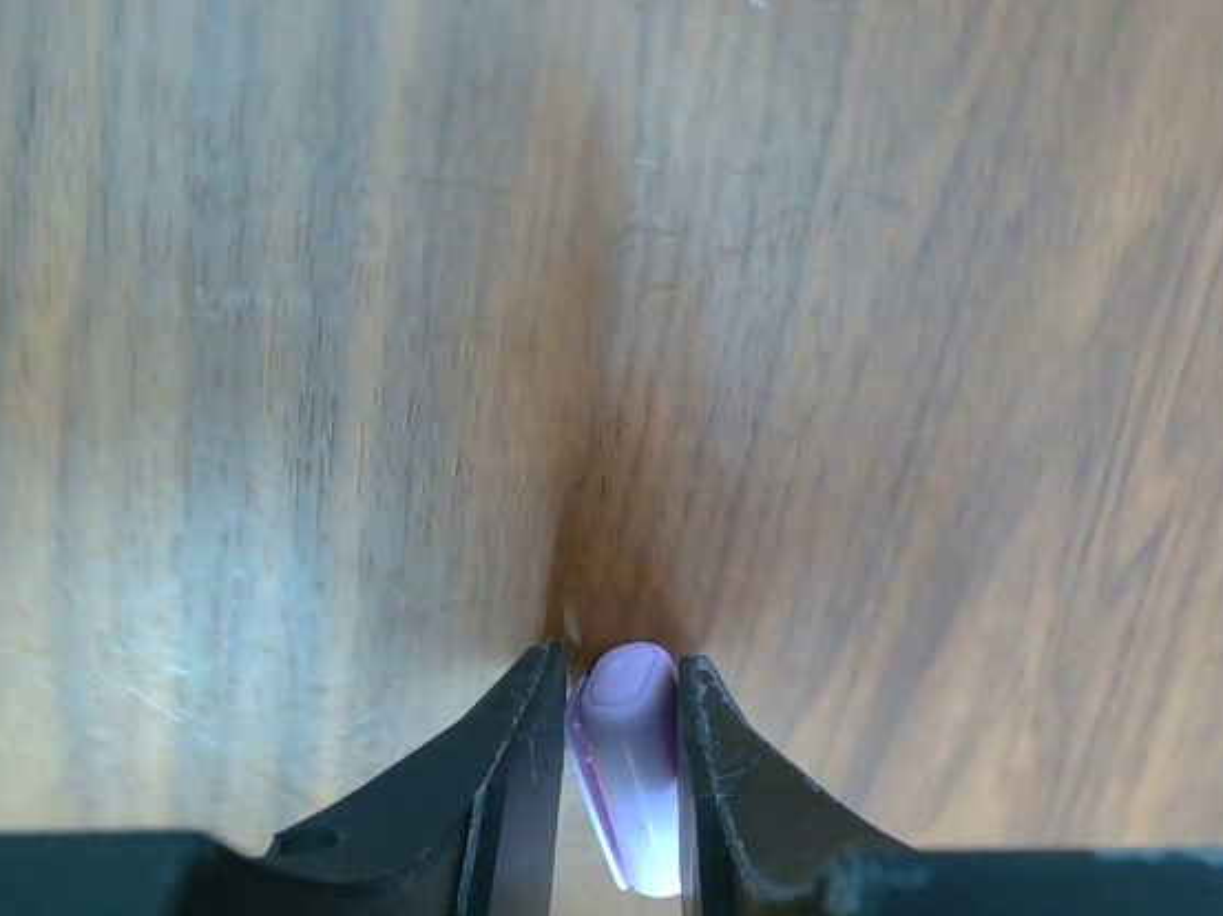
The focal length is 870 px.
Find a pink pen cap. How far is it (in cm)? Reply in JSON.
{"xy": [620, 722], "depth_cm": 13.8}
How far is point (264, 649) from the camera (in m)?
0.145
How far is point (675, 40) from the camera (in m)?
0.124
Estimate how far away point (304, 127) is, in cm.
12.0
